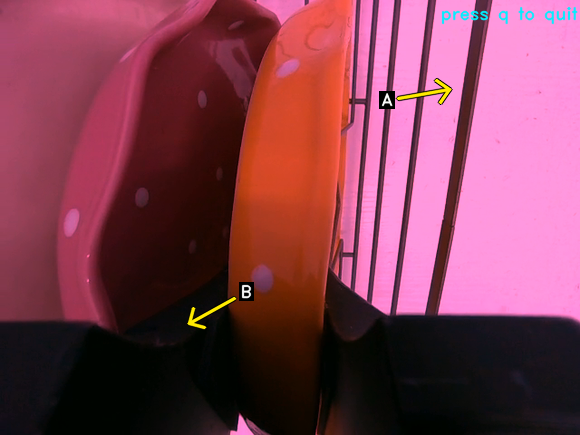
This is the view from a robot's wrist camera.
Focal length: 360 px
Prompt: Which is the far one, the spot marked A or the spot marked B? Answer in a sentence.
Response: My answer is the spot marked A.

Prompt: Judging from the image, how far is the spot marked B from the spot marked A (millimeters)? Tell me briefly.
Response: 238 millimeters or so.

